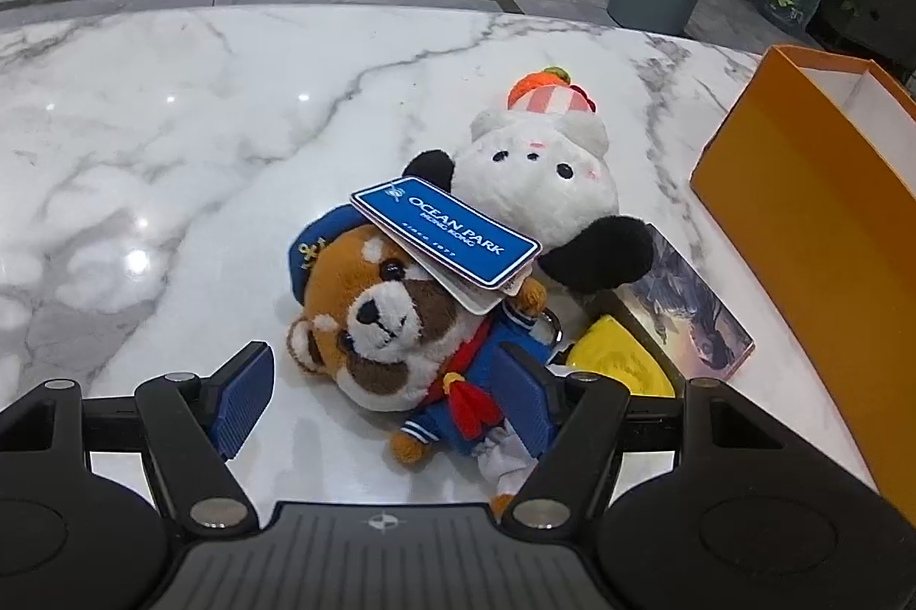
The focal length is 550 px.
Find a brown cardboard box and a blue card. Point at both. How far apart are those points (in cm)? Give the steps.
Brown cardboard box: at (828, 179), depth ≈ 22.6 cm
Blue card: at (481, 249), depth ≈ 17.7 cm
Gap across the image ≈ 21.1 cm
Depth gap = 22.6 - 17.7 = 4.9 cm
Straight-line distance = √(gap across the image² + depth gap²) = √(21.1² + 4.9²) = 21.7 cm
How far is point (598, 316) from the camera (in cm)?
24.0
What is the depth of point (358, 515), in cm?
6.1
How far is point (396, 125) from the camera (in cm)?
31.8
